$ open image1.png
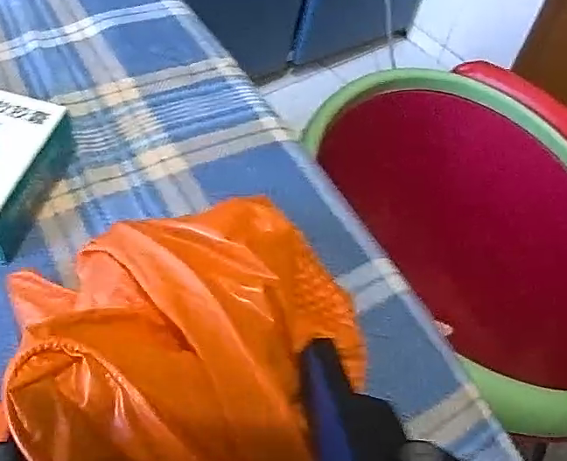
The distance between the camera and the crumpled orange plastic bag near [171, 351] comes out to 0.096 meters.
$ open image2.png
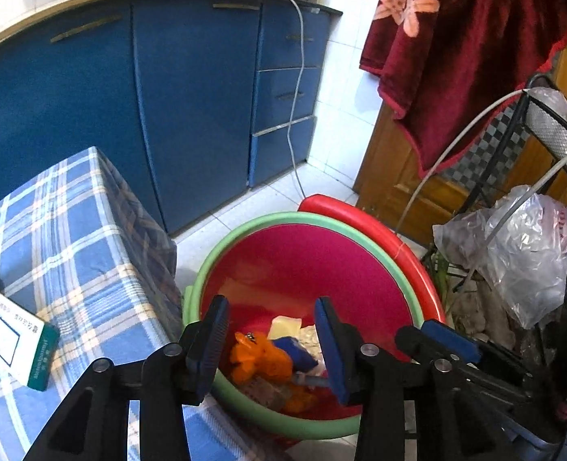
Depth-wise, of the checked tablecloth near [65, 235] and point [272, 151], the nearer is the checked tablecloth near [65, 235].
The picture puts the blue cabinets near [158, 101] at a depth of 0.486 meters.
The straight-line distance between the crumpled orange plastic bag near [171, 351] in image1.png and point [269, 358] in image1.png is 0.019 meters.
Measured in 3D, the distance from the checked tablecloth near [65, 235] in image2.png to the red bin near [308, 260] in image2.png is 0.295 meters.
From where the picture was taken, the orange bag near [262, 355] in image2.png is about 0.325 meters away.
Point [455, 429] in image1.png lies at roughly 0.140 meters from the camera.
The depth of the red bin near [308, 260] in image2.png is 0.343 meters.
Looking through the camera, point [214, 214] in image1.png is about 0.118 meters away.
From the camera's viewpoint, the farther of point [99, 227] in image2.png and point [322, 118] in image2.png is point [322, 118] in image2.png.
